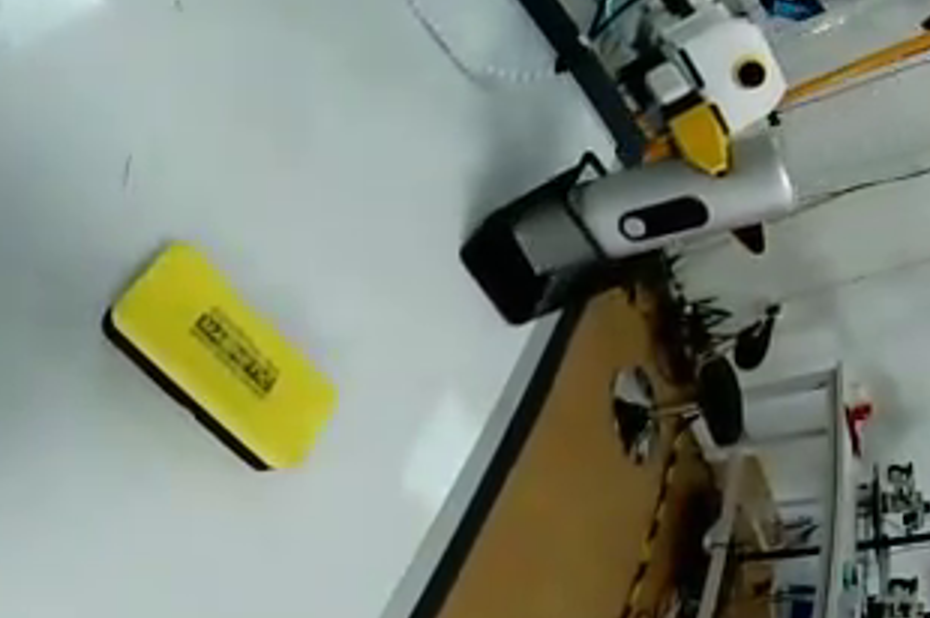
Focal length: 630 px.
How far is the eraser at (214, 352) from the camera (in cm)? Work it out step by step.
Real size ≈ 11.2 cm
Endpoints: (135, 273), (311, 449)
Size in the image = √((311 - 135)² + (449 - 273)²) = 249 px
Distance = focal length · real size / size in the image = 630 · 11.2 / 249 = 28.3 cm
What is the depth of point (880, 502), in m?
2.08
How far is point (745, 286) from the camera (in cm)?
250.6
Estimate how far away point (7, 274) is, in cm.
23.6
